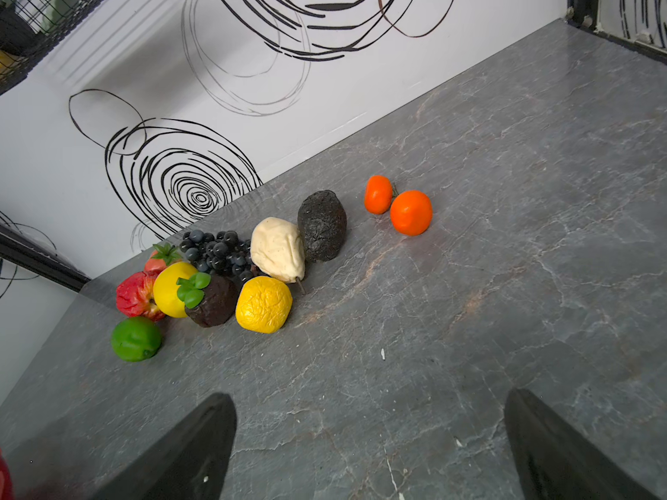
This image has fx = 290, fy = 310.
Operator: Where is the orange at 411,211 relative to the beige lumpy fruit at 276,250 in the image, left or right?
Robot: right
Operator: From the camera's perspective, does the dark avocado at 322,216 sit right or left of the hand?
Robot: left
